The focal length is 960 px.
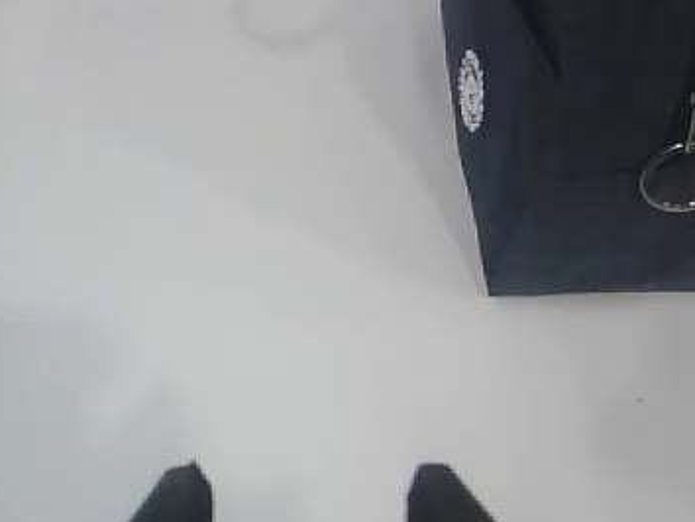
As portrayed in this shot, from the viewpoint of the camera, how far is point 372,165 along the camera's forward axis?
0.474 meters

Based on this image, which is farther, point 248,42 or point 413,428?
point 248,42

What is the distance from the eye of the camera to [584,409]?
388 millimetres

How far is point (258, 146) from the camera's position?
0.486 meters

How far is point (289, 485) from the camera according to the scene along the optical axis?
37.4 cm

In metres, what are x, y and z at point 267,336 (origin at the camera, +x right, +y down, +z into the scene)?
(-0.035, 0.033, 0.417)

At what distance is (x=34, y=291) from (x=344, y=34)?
0.220 metres

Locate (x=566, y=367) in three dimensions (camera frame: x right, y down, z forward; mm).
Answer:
(89, 44, 400)

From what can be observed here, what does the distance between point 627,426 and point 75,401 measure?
0.736 feet

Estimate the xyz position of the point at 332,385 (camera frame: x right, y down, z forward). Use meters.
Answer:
(-0.006, 0.052, 0.401)

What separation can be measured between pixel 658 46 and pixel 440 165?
158 mm

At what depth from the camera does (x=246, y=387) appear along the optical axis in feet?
1.320

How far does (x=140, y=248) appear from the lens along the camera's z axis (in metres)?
0.451

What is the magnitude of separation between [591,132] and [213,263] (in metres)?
0.182

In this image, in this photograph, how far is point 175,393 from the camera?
402 mm

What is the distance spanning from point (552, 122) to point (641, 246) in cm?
7.5

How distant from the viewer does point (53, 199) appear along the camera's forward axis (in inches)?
18.58

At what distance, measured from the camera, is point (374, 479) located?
1.226 ft

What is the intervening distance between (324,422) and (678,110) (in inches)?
6.92
